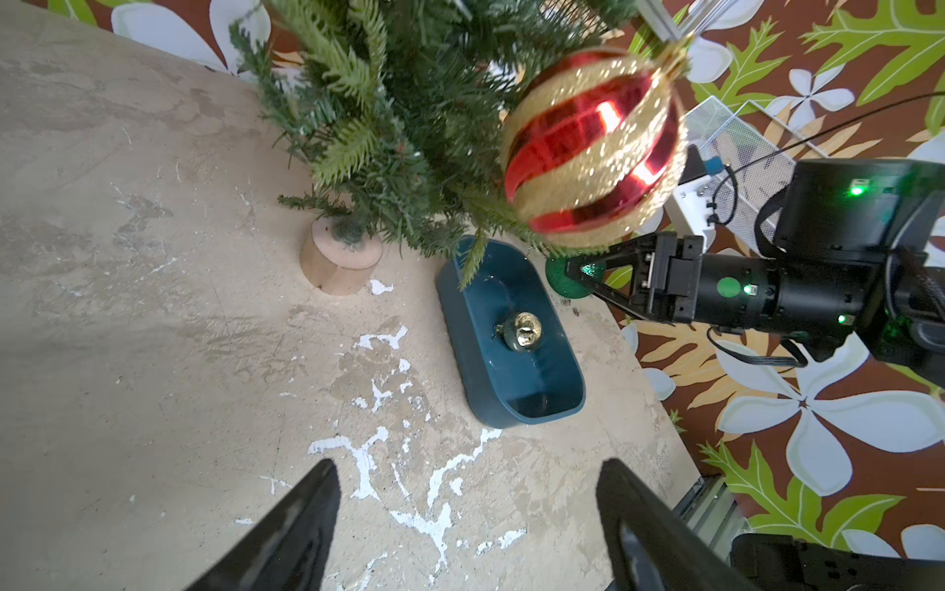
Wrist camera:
Cutting away the image from the bottom up, is the green ornament at pixel <562, 284> gone before the large red-and-gold ornament at pixel <595, 130>? Yes
Towing the green ornament at pixel <562, 284> and the large red-and-gold ornament at pixel <595, 130> away from the lens together, is the green ornament at pixel <562, 284> the trailing one? No
For which would a laser rangefinder at the camera measure a longer light flight time: the large red-and-gold ornament at pixel <595, 130> or the green ornament at pixel <562, 284>? The green ornament
